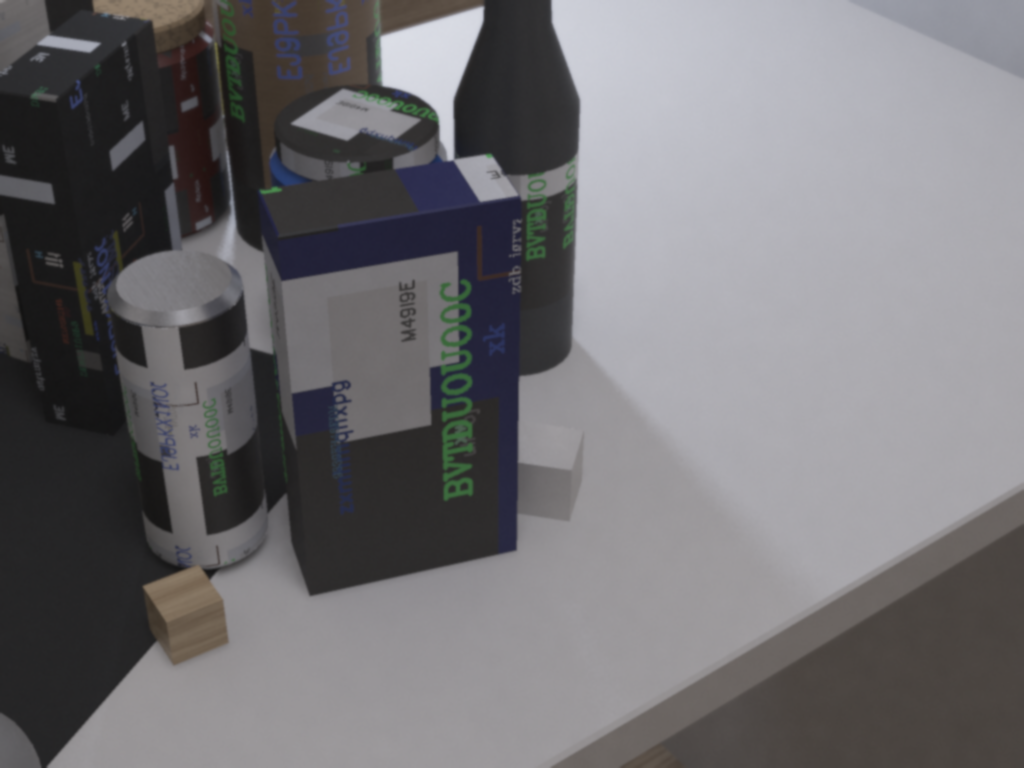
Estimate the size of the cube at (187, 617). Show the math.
Real size: about 3.4 cm
Edge pixels: (171, 576), (202, 653)
Apparent size = sqrt((202 - 171)^2 + (653 - 576)^2) = 83 px
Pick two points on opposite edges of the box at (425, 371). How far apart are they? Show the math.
Real size: about 9.7 cm
Edge pixels: (276, 386), (518, 363)
Apparent size = sqrt((518 - 276)^2 + (386 - 363)^2) = 243 px
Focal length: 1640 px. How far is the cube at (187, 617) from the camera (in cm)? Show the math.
Depth = focal length * real size / apparent size = 1640 * 3.4 / 83 = 67.2 cm
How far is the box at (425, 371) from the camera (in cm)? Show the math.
Depth = focal length * real size / apparent size = 1640 * 9.7 / 243 = 65.5 cm
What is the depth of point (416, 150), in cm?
74.3
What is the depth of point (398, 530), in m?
0.692
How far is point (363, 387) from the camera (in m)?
0.643
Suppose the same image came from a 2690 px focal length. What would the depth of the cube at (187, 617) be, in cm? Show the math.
Depth = focal length * real size / apparent size = 2690 * 3.4 / 83 = 110.2 cm
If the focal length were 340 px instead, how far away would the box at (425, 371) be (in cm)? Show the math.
Depth = focal length * real size / apparent size = 340 * 9.7 / 243 = 13.6 cm
